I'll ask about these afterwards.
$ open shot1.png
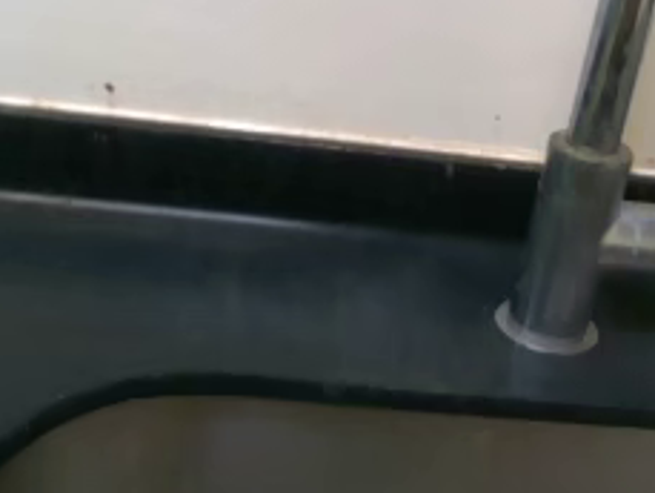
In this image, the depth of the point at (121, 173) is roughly 49 cm.
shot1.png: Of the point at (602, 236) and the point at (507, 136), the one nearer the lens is the point at (602, 236).
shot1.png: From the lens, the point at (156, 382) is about 37 cm away.
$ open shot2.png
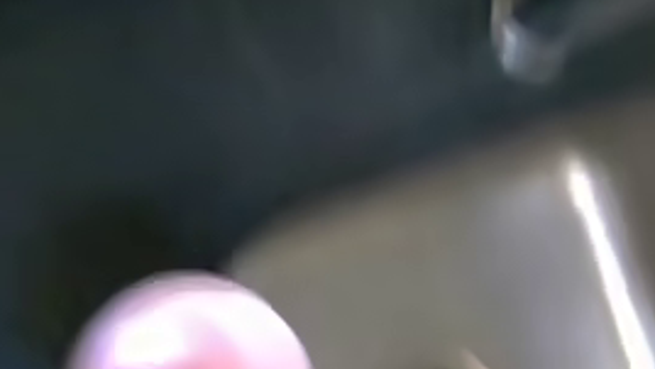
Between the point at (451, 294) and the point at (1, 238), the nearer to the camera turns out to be the point at (1, 238).
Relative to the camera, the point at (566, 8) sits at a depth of 39 cm.
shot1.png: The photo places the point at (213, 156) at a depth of 48 cm.
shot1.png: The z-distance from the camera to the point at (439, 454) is 39 cm.
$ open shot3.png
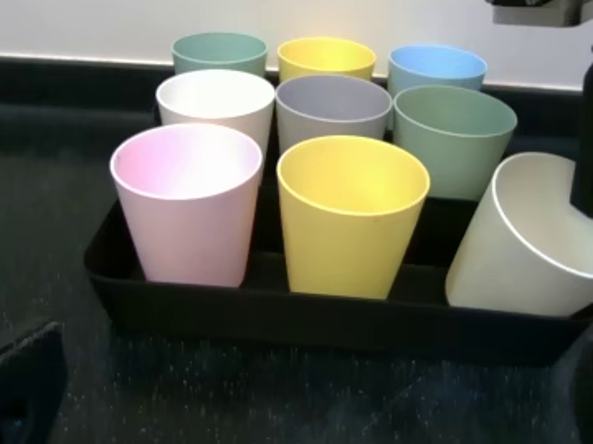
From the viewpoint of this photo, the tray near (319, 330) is 28 cm away.
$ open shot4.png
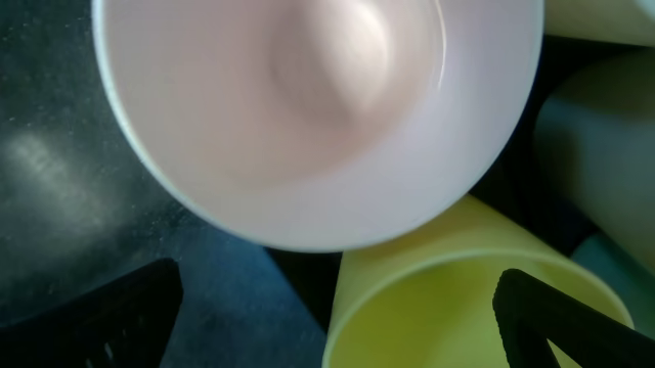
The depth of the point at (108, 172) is 16 cm.
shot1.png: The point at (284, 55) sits 47 cm from the camera.
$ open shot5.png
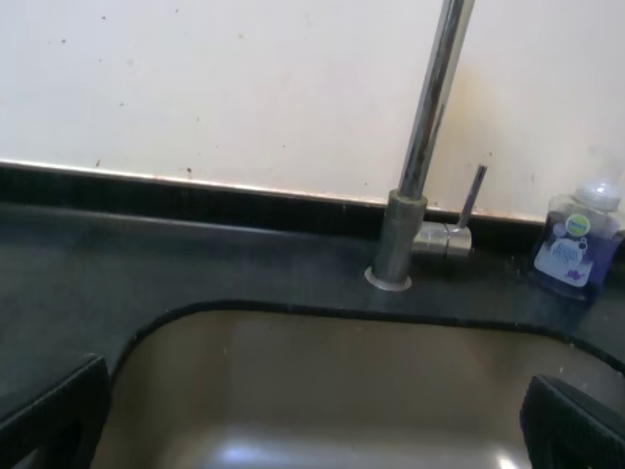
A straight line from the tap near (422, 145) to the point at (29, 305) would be 35 cm long.
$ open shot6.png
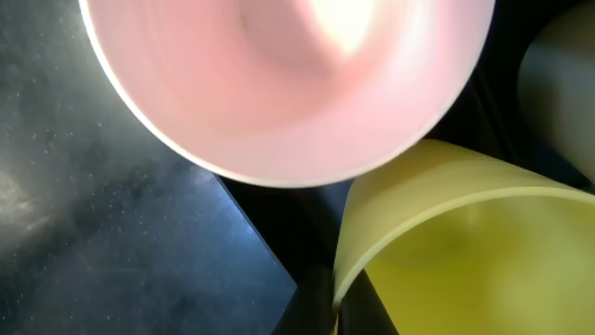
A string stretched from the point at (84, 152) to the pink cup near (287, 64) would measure 10 cm.
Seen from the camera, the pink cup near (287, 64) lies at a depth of 13 cm.
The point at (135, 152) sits 17 cm from the camera.
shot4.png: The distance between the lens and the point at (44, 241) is 17 cm.
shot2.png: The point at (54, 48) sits 31 cm from the camera.
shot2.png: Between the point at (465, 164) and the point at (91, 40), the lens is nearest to the point at (91, 40).
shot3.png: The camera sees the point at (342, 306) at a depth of 26 cm.
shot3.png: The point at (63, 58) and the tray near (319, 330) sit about 37 cm from each other.
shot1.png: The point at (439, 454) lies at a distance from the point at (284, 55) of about 21 cm.
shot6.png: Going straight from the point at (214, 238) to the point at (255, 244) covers 2 cm.
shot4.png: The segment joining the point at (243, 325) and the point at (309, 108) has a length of 13 cm.
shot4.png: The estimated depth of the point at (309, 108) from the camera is 14 cm.
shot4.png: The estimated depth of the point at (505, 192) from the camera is 16 cm.
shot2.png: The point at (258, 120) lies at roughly 34 cm from the camera.
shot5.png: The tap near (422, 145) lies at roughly 37 cm from the camera.
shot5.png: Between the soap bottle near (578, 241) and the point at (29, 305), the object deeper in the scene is the soap bottle near (578, 241).
